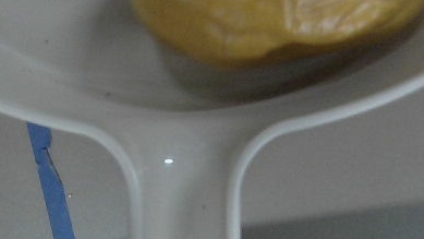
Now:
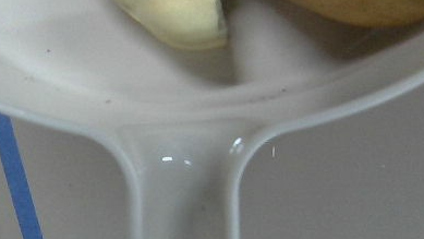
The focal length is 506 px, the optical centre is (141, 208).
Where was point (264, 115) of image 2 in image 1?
moved
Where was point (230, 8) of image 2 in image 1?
out of view
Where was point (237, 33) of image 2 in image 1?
out of view
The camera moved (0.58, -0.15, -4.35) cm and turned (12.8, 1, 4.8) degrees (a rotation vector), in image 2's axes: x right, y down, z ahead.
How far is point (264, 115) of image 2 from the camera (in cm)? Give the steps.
In image 1: it moved, so can't triangulate
Depth ≈ 16.3 cm
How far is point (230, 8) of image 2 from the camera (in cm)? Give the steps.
In image 1: out of view, so can't triangulate
Depth ≈ 19.1 cm
